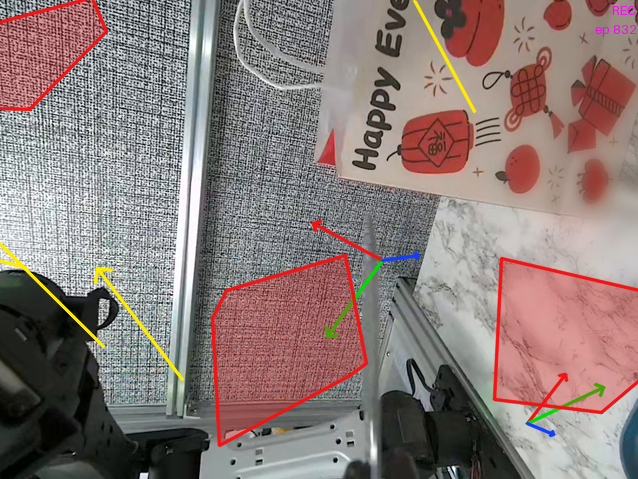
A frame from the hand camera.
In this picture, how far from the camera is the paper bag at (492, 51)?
About 30.3 cm.

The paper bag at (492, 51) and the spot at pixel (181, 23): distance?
Approximately 45.0 cm.

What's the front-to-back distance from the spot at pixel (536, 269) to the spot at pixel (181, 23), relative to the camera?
15.2 cm more distance.

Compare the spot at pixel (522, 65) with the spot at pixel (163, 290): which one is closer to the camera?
Should be the spot at pixel (522, 65).

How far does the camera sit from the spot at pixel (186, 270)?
It's roughly 70.3 cm from the lens.

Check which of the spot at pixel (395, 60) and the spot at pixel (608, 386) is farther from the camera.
The spot at pixel (608, 386) is the farther one.

